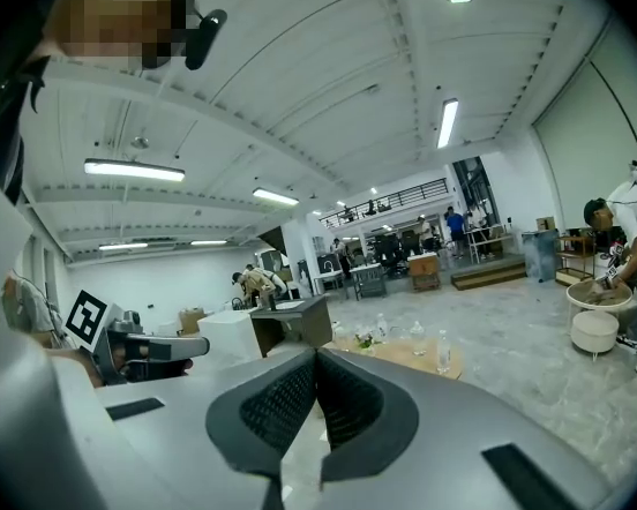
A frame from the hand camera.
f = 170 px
- What distance separates the table near (x=406, y=355) from the camera?
- Roughly 89 cm
- How much greater is the camera distance to the point at (x=209, y=192) than to the point at (x=205, y=158)?
- Roughly 85 cm
- How far are the point at (x=330, y=164) and the table near (x=406, y=355) from each other?
- Roughly 317 cm
- How far is the point at (x=382, y=262) from where the picture was taken?
- Roughly 437 cm
- I'd like to know which is nearer the camera: the point at (x=331, y=120) or the point at (x=188, y=188).
- The point at (x=331, y=120)
- Tell me how far into the scene the point at (x=330, y=164) sits, measured from the camera.
- Roughly 306 cm
